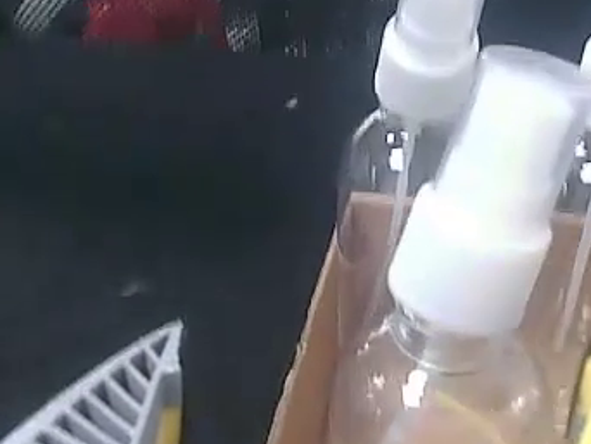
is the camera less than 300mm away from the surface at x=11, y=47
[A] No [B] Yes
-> [A]
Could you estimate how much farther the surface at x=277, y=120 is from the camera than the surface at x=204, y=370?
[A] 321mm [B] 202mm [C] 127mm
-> [C]
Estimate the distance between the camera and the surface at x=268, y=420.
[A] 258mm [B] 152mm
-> [A]
